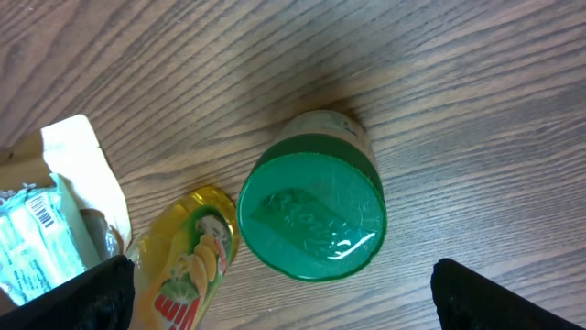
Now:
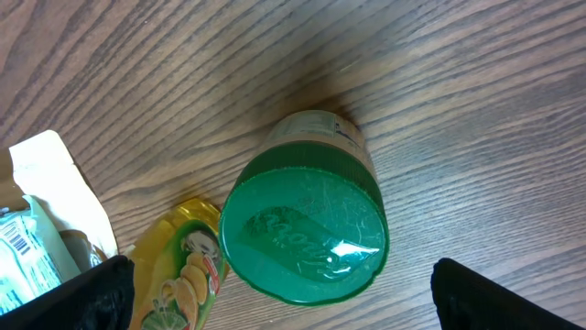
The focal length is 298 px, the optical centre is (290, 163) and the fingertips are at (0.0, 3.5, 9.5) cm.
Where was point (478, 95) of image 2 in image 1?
[475, 106]
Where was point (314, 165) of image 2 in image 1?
[325, 152]
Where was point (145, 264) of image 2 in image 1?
[162, 239]
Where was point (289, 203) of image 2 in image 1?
[302, 185]
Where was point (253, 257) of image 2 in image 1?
[265, 233]
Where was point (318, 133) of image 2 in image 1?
[328, 128]
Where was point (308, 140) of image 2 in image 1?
[319, 133]
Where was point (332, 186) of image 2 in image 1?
[340, 171]
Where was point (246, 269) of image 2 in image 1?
[258, 244]
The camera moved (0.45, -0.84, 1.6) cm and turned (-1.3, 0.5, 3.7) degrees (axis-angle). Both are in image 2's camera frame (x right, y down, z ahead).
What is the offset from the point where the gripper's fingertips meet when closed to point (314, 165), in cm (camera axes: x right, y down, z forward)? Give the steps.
Match in image 1: (325, 152)
Lens distortion: small
With the camera's turn undone = (325, 152) rotated by (1.3, -0.5, -3.7) degrees = (321, 143)
Disparity in y = 143 - 165 = -22 px
Pixels from centre = 143 - 163 = -20 px
Depth = (focal length * move down - pixels from centre * move ahead) / disparity = (298 * (-0.84) - (-20) * 1.6) / (-22) = (-250.32 - (-32)) / (-22) = -218.32 / (-22) = 9.9 cm
Right of the camera = (x - centre x) * depth / focal length = (314 - 290) * 9.9 / 298 = 0.8 cm
Down from the camera = (y - centre y) * depth / focal length = (165 - 163) * 9.9 / 298 = 0.1 cm
Offset = (right, down, depth) - fingertips = (0.8, 0.1, 9.9) - (0.0, 3.5, 9.5) = (0.8, -3.4, 0.4) cm
If I closed now, would that point be between the fingertips? no
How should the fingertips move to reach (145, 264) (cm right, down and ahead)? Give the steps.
Match in image 1: (162, 239)
Lens distortion: small
With the camera's turn undone = (162, 239) rotated by (1.3, -0.5, -3.7) degrees = (165, 240)
Disparity in y = 240 - 264 = -24 px
Pixels from centre = 240 - 163 = 77 px
Depth = (focal length * move down - pixels from centre * move ahead) / disparity = (298 * (-0.84) - 77 * 1.6) / (-24) = (-250.32 - 123.2) / (-24) = -373.52 / (-24) = 15.6 cm
Right of the camera = (x - centre x) * depth / focal length = (145 - 290) * 15.6 / 298 = -7.6 cm
Down from the camera = (y - centre y) * depth / focal length = (264 - 163) * 15.6 / 298 = 5.3 cm
Offset = (right, down, depth) - fingertips = (-7.6, 5.3, 15.6) - (0.0, 3.5, 9.5) = (-7.6, 1.8, 6.1) cm
If I closed now, would that point be between the fingertips? no
